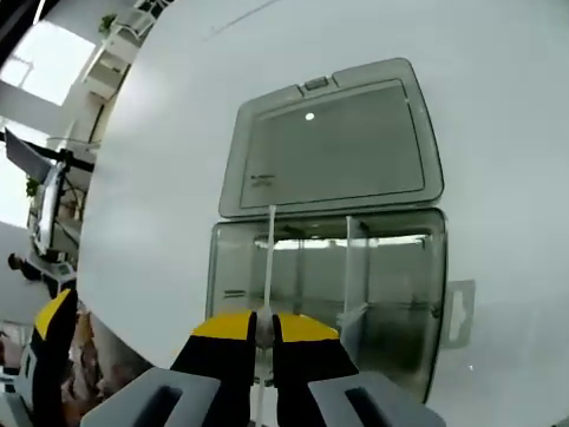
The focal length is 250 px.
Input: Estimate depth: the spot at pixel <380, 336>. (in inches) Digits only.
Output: 6.0
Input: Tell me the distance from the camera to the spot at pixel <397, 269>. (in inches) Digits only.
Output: 6.2
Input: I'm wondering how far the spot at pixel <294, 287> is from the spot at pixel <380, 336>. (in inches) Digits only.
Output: 3.1
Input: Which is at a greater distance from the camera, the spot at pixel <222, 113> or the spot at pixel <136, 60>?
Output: spot at pixel <136, 60>
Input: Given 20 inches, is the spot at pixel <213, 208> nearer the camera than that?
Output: Yep.
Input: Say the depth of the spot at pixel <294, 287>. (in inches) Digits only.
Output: 7.7
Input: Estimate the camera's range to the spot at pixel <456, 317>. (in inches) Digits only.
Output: 3.8
